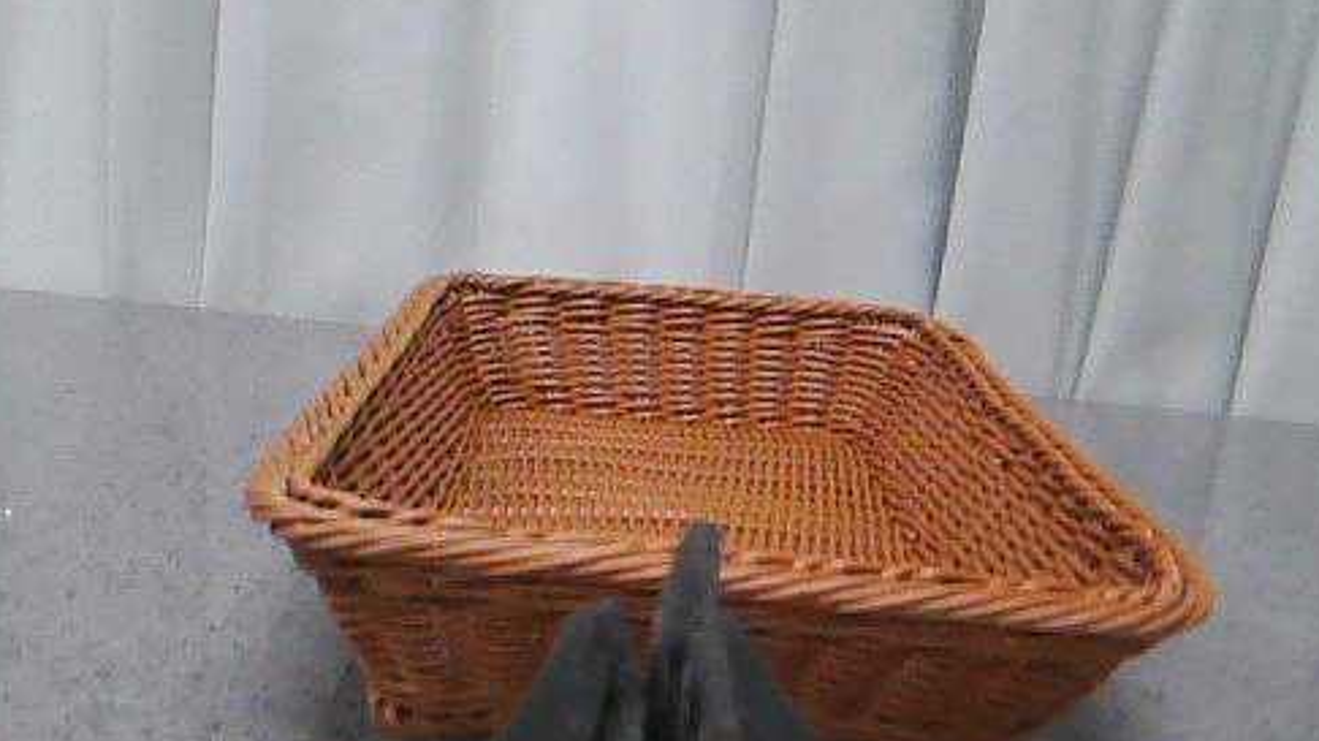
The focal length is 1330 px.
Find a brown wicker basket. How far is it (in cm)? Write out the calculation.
Position in the image: (937, 571)
Endpoints: (247, 493), (1180, 545)
Apparent size = √((1180 - 247)² + (545 - 493)²) = 934 px
Actual size ≈ 24.0 cm
Distance from the camera = focal length · actual size / apparent size = 1330 · 24.0 / 934 = 34.2 cm
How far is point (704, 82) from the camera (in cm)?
75.4
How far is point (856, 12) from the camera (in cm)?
74.5
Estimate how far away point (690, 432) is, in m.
0.609
